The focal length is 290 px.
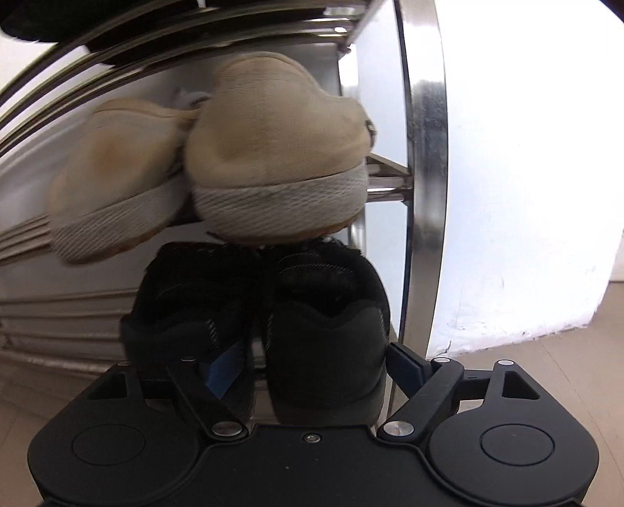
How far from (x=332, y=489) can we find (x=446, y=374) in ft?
0.189

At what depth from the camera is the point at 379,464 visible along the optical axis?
0.152 ft

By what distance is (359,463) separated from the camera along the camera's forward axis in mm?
47

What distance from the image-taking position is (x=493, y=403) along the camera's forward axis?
0.061 m

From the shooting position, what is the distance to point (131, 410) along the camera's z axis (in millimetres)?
58

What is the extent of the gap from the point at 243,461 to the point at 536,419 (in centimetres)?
6.8

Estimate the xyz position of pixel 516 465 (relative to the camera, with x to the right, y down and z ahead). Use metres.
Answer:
(0.040, 0.038, 0.038)

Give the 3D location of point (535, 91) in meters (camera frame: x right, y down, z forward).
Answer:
(0.574, -0.485, 0.484)

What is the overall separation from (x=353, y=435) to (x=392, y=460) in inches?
0.43

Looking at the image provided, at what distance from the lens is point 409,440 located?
52mm

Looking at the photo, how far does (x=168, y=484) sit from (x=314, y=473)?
2.8cm

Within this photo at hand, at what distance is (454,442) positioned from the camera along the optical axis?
0.049 meters

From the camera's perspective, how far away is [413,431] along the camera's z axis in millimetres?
55

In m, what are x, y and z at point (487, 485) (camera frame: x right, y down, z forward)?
(0.031, 0.038, 0.036)

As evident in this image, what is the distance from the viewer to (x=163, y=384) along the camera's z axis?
75 millimetres

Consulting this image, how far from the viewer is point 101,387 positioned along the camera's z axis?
0.222ft
